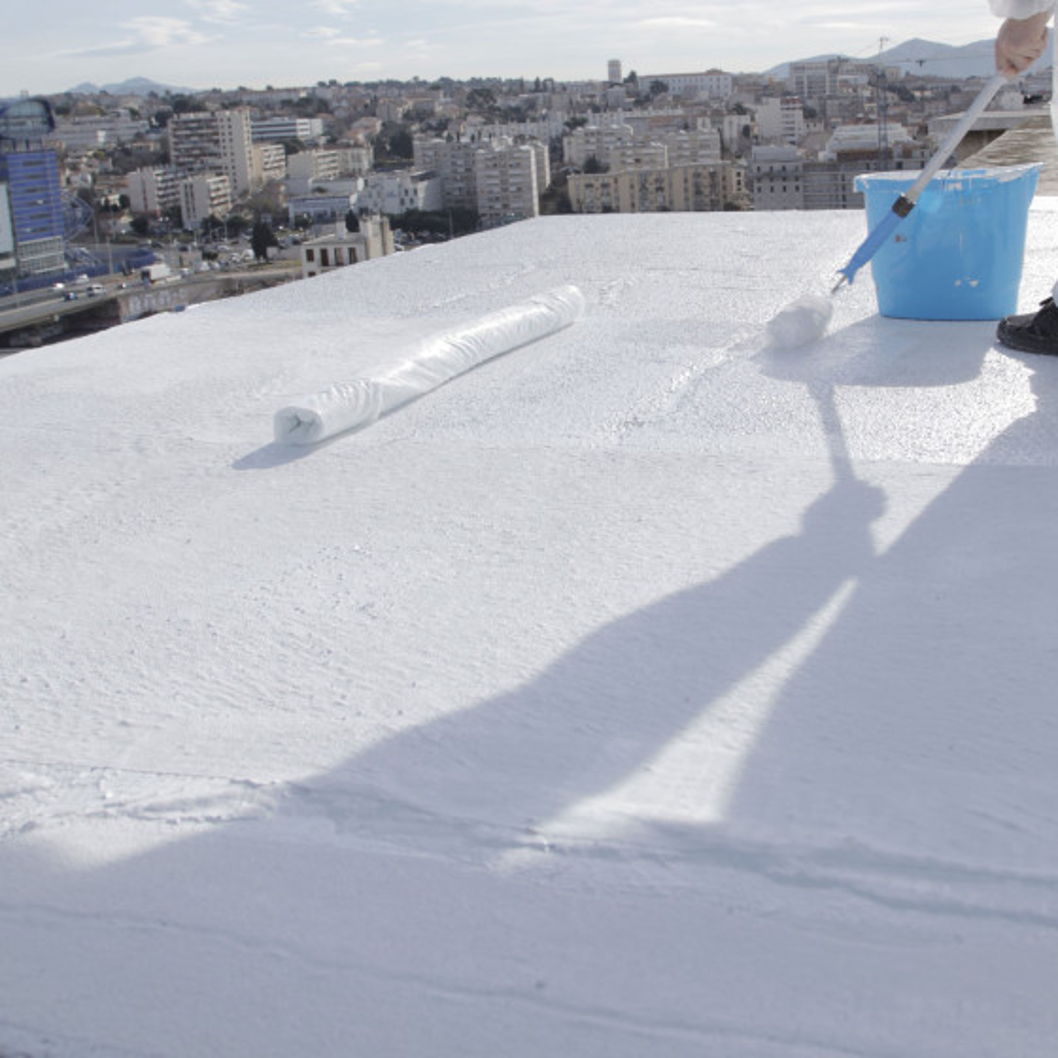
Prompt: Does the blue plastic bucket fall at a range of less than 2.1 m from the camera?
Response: no

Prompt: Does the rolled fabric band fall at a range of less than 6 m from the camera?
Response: yes

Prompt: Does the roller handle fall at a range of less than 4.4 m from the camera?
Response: yes

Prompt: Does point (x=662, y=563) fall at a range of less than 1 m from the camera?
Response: no

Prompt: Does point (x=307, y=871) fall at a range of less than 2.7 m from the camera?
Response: yes

